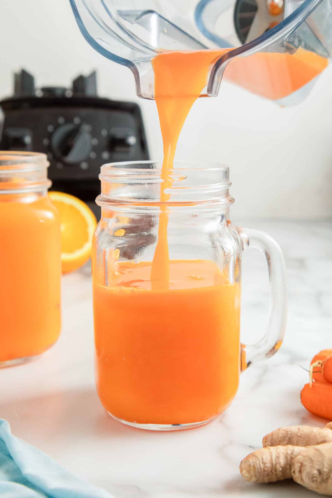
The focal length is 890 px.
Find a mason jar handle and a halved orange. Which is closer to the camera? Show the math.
Mason jar handle: at (275, 297), depth ≈ 43.8 cm
Halved orange: at (74, 229), depth ≈ 69.4 cm
Comparison: 43.8 < 69.4
Closer: mason jar handle
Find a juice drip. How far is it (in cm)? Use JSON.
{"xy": [172, 117], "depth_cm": 42.5}
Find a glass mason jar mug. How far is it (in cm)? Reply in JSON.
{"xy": [174, 295], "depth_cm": 40.3}
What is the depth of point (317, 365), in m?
0.43
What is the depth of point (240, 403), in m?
0.44
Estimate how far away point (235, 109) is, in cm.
85.8
